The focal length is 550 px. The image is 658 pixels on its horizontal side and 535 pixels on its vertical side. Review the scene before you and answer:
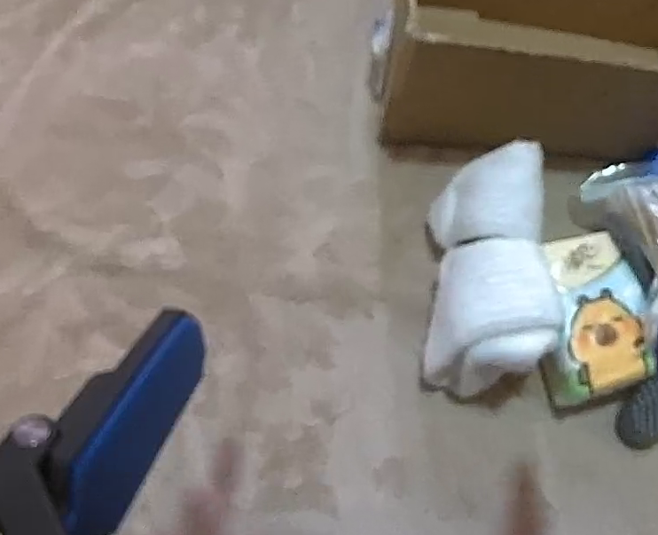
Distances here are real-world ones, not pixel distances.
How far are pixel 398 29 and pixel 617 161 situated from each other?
13.3cm

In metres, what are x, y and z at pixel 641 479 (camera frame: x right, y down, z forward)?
(0.121, 0.094, 0.185)

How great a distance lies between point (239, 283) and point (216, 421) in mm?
57

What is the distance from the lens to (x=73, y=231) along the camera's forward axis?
0.744 feet

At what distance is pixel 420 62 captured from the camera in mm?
204

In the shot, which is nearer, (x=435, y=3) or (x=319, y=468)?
(x=319, y=468)

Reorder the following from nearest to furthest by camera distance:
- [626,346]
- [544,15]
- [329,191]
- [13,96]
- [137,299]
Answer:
[626,346] → [137,299] → [329,191] → [13,96] → [544,15]

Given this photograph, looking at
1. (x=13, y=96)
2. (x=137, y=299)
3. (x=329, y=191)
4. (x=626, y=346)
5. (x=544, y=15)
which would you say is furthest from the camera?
(x=544, y=15)

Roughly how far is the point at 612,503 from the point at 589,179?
0.144m

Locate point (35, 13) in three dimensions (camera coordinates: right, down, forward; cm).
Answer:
(-20.7, -15.5, 30.0)

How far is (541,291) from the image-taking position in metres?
0.172

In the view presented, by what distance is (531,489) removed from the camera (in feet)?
0.611

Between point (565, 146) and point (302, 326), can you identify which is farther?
point (565, 146)

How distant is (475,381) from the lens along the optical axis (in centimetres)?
18.7

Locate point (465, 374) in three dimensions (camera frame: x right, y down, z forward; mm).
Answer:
(46, 38, 183)

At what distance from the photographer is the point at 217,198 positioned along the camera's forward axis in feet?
0.777

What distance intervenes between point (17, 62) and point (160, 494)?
0.829 feet

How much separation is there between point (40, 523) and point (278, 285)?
6.35 inches

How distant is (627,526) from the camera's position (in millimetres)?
179

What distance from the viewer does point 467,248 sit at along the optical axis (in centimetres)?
19.0

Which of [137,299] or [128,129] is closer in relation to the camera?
[137,299]

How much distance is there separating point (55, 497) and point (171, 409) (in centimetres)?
3.7

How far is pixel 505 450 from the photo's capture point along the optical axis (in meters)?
0.193
